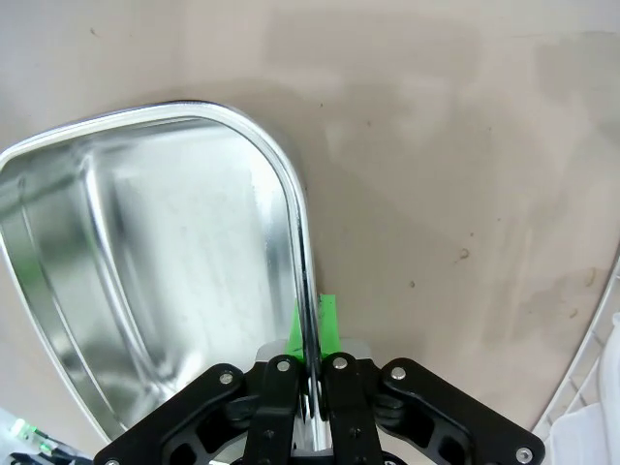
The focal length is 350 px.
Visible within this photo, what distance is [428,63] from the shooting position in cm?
11.3

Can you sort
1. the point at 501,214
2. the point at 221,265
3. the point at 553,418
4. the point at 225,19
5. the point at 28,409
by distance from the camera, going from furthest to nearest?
the point at 28,409
the point at 553,418
the point at 221,265
the point at 501,214
the point at 225,19

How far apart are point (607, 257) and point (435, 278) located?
3.90 inches

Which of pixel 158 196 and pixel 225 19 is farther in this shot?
pixel 158 196

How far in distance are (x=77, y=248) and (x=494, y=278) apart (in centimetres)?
20.9

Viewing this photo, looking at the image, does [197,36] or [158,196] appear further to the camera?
[158,196]

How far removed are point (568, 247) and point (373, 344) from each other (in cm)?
10.8

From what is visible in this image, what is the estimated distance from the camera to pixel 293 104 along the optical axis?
125 mm

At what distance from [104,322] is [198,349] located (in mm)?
59

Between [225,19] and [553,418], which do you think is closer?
[225,19]

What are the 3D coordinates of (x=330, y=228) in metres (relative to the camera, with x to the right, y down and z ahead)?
(0.009, -0.005, 0.145)

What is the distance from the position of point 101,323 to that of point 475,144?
0.210m

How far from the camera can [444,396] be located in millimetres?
86

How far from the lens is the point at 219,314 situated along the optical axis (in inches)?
6.57

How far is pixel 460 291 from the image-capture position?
0.151 meters

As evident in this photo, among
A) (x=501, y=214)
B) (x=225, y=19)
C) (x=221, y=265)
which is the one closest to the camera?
(x=225, y=19)

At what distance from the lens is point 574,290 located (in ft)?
0.475

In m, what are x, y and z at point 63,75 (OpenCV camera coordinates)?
(-0.118, -0.079, 0.125)

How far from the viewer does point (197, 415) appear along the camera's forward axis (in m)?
0.083

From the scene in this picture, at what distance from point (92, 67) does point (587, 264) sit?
0.834 feet

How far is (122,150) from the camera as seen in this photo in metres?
0.138

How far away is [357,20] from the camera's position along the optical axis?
0.109 m

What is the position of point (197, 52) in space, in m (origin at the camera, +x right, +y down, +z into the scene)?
(-0.044, -0.073, 0.119)
